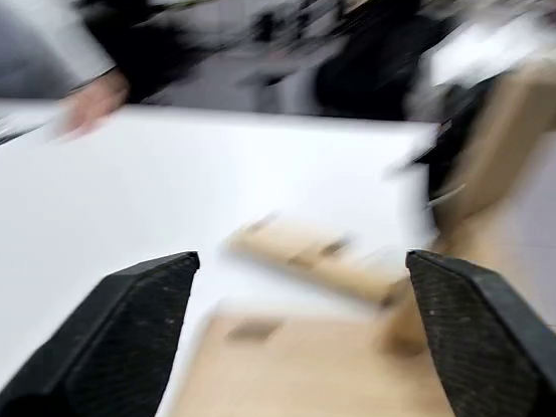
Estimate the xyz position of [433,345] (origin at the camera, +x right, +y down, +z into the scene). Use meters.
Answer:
(0.043, 0.037, 0.078)

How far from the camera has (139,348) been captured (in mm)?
65

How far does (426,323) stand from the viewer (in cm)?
8.4

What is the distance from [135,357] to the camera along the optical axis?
64 mm

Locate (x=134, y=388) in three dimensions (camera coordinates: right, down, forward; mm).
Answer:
(-30, 38, 62)

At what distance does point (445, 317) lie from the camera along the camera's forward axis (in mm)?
72

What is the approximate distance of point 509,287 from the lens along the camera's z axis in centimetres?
6.0

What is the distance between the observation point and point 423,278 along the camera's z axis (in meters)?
0.086

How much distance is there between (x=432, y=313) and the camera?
0.080 meters

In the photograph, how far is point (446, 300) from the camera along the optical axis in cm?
7.2

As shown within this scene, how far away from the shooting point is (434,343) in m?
0.078

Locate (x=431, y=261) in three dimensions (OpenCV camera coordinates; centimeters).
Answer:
(4.3, 1.5, 8.2)
